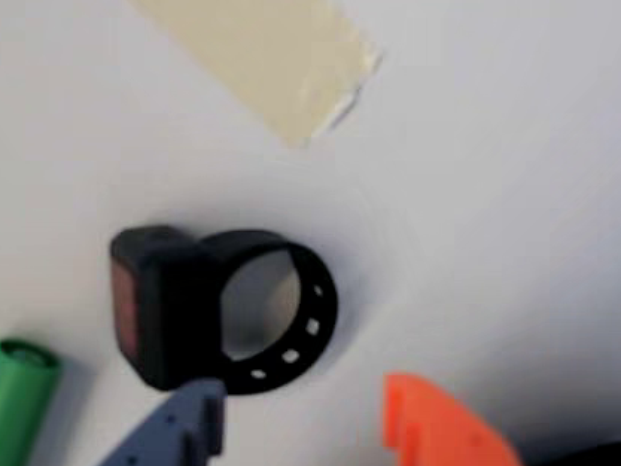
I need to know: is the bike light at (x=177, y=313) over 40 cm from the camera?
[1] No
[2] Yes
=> [1]
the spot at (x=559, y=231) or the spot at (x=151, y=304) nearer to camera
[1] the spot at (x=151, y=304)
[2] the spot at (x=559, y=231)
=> [1]
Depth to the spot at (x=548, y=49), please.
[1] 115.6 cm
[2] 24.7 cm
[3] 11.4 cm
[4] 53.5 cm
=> [2]
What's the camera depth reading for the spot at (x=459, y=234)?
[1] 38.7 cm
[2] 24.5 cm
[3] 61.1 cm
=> [2]
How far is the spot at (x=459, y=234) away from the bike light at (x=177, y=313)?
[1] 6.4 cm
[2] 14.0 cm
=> [1]
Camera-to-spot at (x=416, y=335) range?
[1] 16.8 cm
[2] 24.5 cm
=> [2]
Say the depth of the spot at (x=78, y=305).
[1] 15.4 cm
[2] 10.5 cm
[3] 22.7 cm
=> [3]
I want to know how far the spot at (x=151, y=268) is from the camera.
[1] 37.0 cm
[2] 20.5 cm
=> [2]
